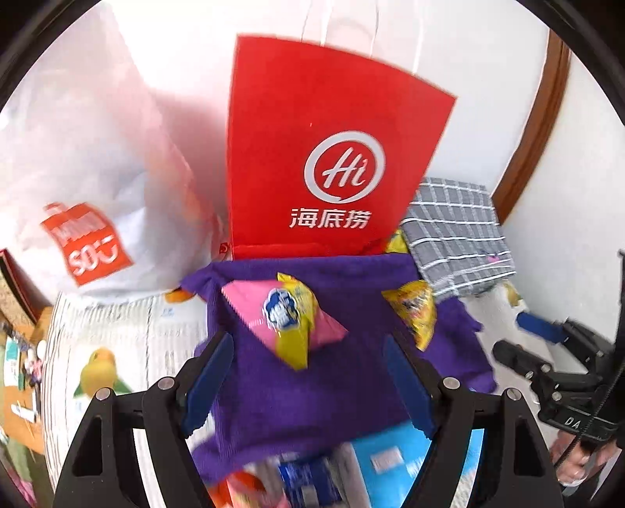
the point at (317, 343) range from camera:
0.24 meters
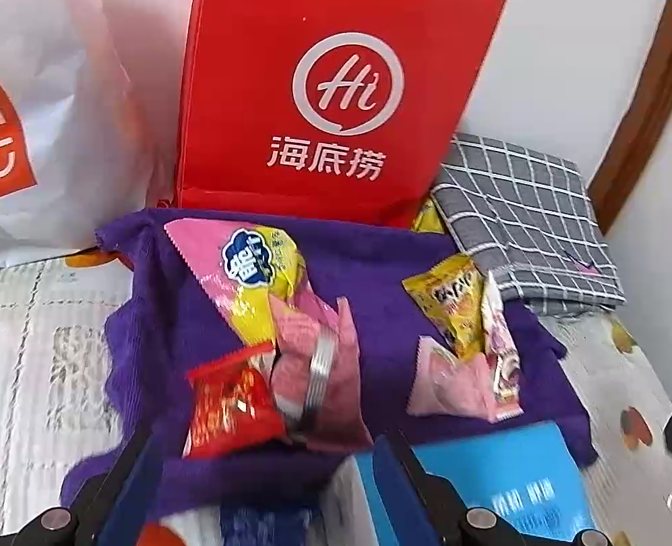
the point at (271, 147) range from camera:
0.30 meters
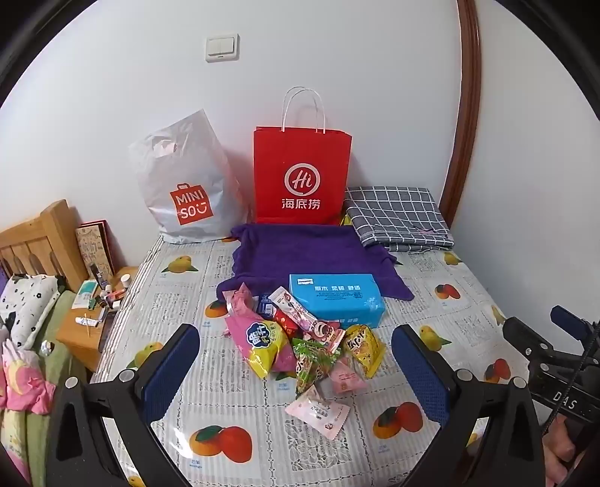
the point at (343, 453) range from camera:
0.21 meters
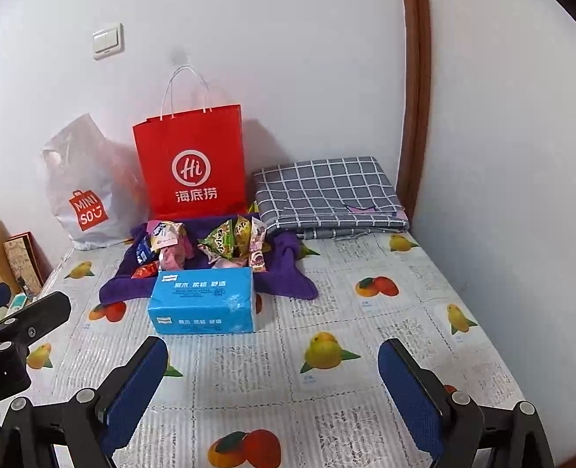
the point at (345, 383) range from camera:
0.30 meters
